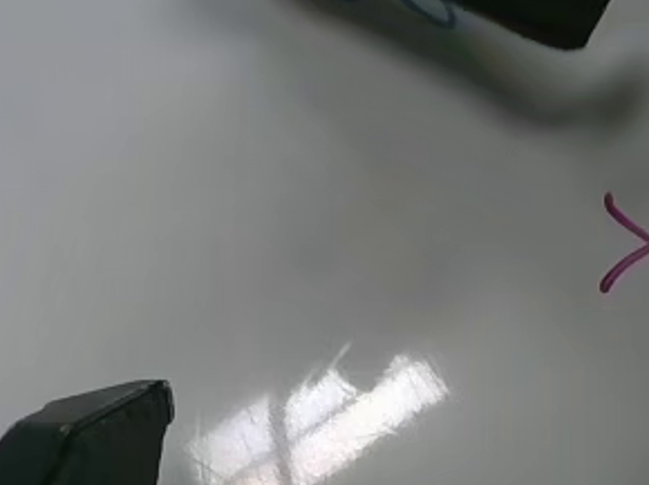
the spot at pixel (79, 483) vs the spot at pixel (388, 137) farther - the spot at pixel (388, 137)
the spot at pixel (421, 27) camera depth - 8 inches
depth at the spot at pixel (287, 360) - 6 inches
